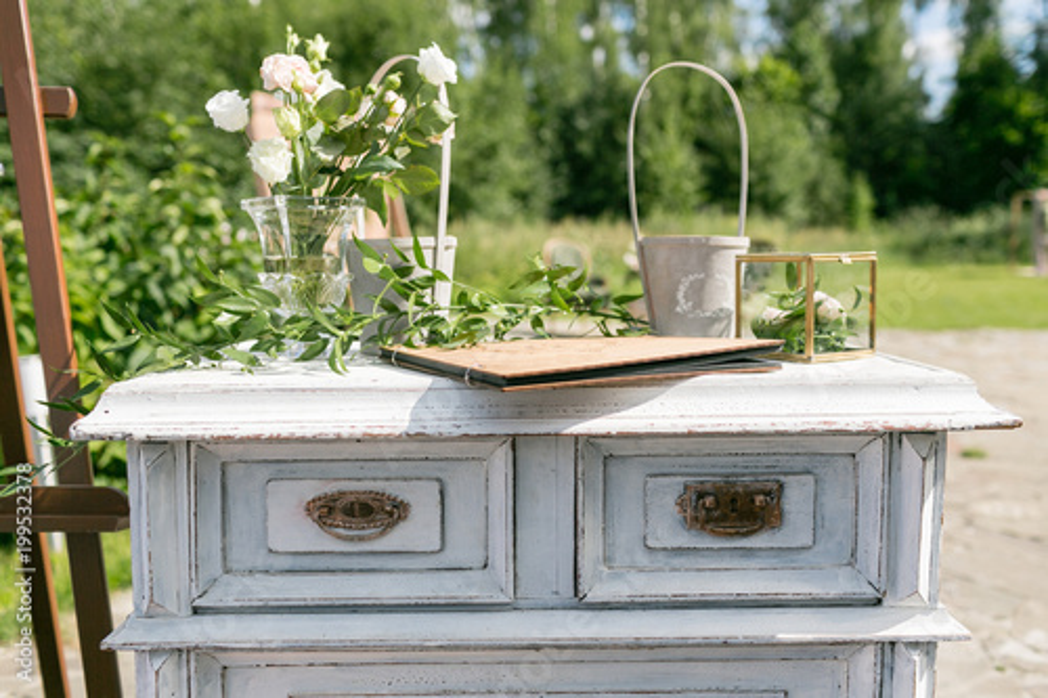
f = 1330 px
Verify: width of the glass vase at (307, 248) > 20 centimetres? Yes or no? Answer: No
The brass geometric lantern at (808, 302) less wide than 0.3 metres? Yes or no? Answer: Yes
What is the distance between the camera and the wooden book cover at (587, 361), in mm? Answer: 1171 millimetres
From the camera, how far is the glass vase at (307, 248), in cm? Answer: 134.5 centimetres
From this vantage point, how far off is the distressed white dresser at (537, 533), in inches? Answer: 49.5 inches
